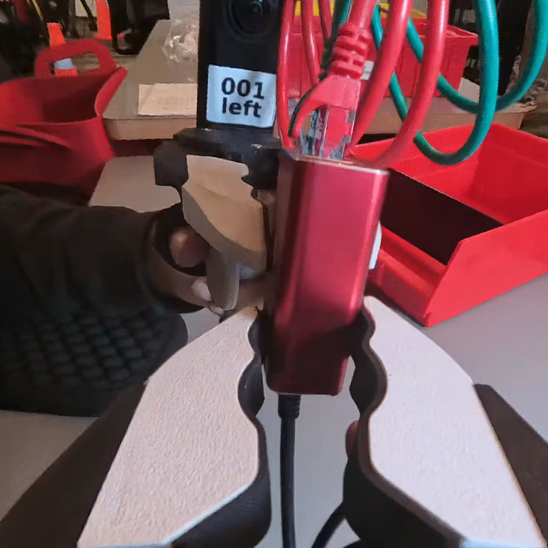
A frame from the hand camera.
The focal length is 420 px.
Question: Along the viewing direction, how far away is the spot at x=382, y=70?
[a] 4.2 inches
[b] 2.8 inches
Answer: a

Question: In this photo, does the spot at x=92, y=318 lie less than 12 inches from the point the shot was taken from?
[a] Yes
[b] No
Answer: b

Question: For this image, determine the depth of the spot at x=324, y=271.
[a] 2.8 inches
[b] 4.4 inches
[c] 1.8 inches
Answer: b

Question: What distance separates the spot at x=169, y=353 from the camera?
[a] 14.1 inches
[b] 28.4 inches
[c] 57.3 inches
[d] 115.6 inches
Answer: a

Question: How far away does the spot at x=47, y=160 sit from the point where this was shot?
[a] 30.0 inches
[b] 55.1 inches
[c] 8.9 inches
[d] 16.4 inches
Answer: a

